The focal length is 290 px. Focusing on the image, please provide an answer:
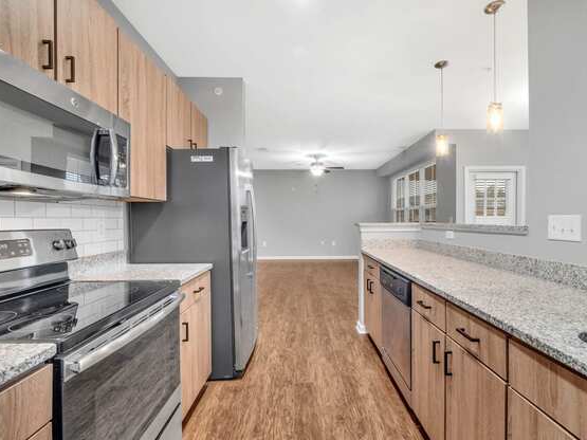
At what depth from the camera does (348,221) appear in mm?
8634

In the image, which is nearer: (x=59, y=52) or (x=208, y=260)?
(x=59, y=52)

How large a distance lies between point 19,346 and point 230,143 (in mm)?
2564

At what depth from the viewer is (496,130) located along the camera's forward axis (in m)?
2.43

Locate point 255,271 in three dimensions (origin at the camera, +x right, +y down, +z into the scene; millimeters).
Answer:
(-331, 454, 2611)

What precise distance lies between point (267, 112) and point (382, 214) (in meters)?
5.61

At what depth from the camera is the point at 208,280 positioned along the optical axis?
2105mm

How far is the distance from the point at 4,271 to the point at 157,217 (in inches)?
38.4

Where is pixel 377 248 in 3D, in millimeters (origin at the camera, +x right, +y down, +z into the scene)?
(860, 285, 2949)

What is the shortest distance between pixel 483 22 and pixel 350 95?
5.09 ft

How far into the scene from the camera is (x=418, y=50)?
8.43ft

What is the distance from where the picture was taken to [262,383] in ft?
7.09

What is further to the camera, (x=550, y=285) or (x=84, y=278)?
(x=84, y=278)

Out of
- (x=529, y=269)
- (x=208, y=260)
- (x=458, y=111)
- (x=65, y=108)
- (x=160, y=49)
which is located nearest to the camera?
(x=65, y=108)

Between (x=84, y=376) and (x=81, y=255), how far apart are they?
115 centimetres

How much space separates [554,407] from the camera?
0.69 m

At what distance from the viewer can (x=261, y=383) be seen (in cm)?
216

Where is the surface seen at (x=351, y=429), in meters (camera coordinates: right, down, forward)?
(0.34, 1.21, 1.67)

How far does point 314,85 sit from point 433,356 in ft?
9.55

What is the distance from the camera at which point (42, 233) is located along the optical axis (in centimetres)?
144

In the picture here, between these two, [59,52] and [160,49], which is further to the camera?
[160,49]

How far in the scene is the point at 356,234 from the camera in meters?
8.50

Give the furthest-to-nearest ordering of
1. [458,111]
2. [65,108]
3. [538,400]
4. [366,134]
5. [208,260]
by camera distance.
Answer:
1. [366,134]
2. [458,111]
3. [208,260]
4. [65,108]
5. [538,400]
